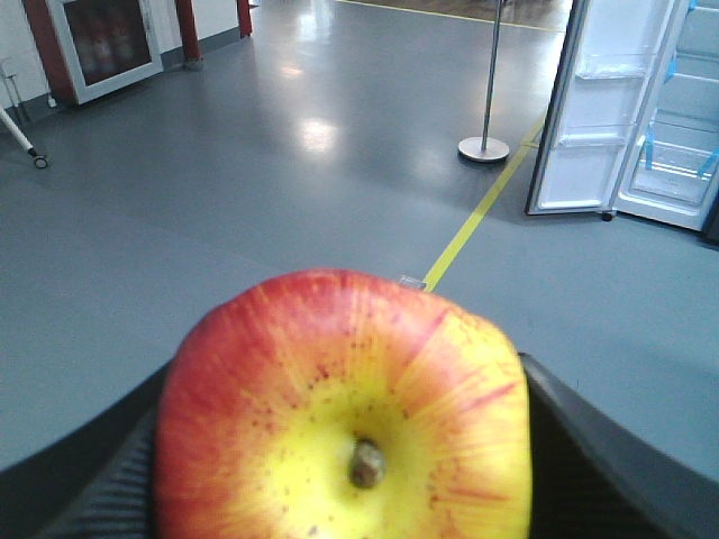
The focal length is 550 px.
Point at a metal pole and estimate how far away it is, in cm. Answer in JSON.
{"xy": [483, 148], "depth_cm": 293.6}
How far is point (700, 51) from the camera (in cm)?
238.3
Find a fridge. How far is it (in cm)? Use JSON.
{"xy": [630, 140], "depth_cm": 221.0}
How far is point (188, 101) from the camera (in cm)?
355.4
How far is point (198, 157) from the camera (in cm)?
292.6
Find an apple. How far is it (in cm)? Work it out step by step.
Pixel: (340, 404)
Edges: (160, 404), (527, 404)
Size in the image = 527 - 160 = 367 px
Actual size ≈ 5.9 cm
Distance = focal length × actual size / size in the image = 550 × 5.9 / 367 = 8.8 cm
